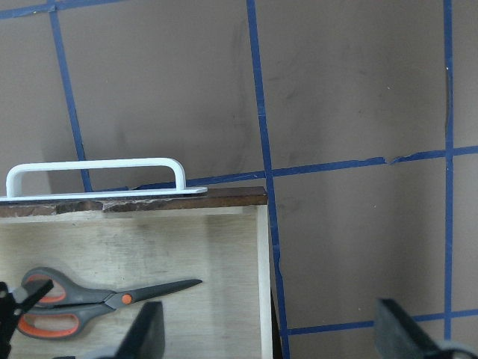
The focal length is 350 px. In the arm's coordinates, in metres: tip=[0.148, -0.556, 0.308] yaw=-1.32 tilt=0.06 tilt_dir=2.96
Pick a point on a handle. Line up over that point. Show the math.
Handle: pixel (16, 173)
Spot straight below the gripper: (258, 221)
Gap right in the picture ≈ -0.225 m
Gap up in the picture ≈ 0.043 m
Picture right, in the arm's axes = (cos(yaw), sin(yaw)) = (cos(-1.32), sin(-1.32)) = (0.248, -0.969)
Picture up, in the arm's axes = (-sin(yaw), cos(yaw)) = (0.969, 0.248)
Move = gap right * picture right + gap up * picture up = -0.225 * (0.248, -0.969) + 0.043 * (0.969, 0.248) = (-0.014, 0.229) m
Goal = tip + move = (0.148, -0.556) + (-0.014, 0.229) = (0.134, -0.327) m
Length of the move = sqrt((-0.014)^2 + 0.229^2) = 0.229 m
Lined up before moving (within 0.02 m)? 0.229 >= 0.02, so no
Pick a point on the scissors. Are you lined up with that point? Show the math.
Scissors: pixel (70, 304)
Spot straight below the gripper: (258, 221)
Gap right in the picture ≈ -0.194 m
Gap up in the picture ≈ -0.095 m
Picture right, in the arm's axes = (cos(yaw), sin(yaw)) = (cos(-1.32), sin(-1.32)) = (0.248, -0.969)
Picture up, in the arm's axes = (-sin(yaw), cos(yaw)) = (0.969, 0.248)
Move = gap right * picture right + gap up * picture up = -0.194 * (0.248, -0.969) + (-0.095) * (0.969, 0.248) = (-0.140, 0.164) m
Goal = tip + move = (0.148, -0.556) + (-0.140, 0.164) = (0.008, -0.392) m
Length of the move = sqrt((-0.140)^2 + 0.164^2) = 0.216 m
Lined up (within 0.02 m)? 0.216 >= 0.02, so no
